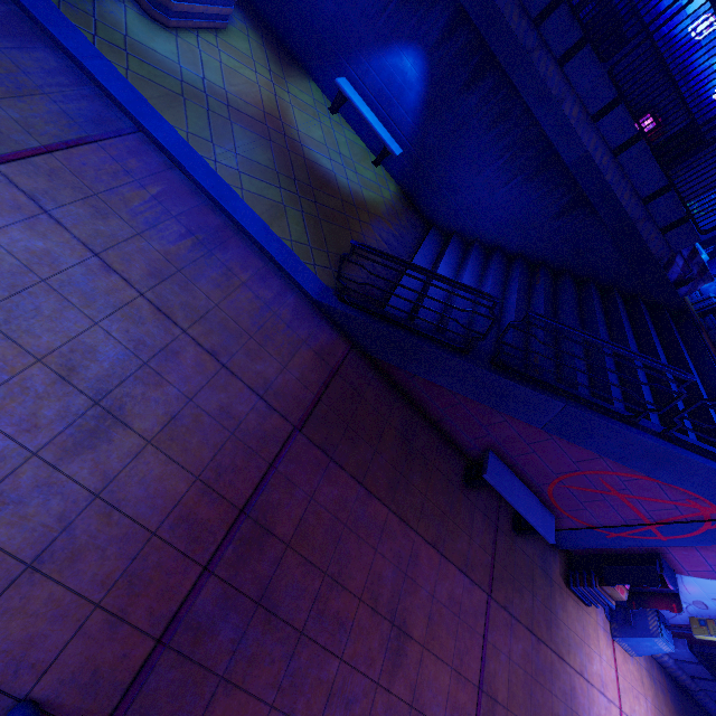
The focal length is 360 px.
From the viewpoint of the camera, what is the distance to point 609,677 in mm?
8266

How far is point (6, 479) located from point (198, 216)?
14.3 ft

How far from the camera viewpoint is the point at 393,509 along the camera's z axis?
6.11 m

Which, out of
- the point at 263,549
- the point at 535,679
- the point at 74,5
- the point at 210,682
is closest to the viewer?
the point at 210,682

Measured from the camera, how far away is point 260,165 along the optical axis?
7242 mm

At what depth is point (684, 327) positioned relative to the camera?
10.1 meters

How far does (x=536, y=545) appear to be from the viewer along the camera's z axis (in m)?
8.46

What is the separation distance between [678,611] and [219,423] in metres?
10.2

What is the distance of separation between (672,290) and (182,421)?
12791 millimetres

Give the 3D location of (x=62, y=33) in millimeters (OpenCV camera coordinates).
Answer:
(-4482, -4922, 5422)

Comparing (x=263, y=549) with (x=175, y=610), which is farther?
(x=263, y=549)

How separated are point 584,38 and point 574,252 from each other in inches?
194

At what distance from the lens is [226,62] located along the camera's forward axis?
7875 millimetres

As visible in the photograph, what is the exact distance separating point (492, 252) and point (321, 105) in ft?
21.3

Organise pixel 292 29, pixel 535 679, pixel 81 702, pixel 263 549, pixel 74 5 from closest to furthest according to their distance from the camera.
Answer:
pixel 81 702, pixel 263 549, pixel 74 5, pixel 535 679, pixel 292 29

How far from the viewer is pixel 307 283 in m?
6.73

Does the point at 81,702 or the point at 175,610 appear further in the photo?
the point at 175,610

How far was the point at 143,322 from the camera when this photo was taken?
15.3 ft

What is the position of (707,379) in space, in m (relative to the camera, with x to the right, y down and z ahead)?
(8.37, 0.52, 8.57)

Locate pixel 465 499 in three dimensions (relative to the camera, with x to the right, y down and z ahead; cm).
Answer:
(225, 295, 745)

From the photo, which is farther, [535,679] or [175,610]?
[535,679]

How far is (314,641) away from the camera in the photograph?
4.48 meters

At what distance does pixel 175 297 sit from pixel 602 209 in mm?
10645
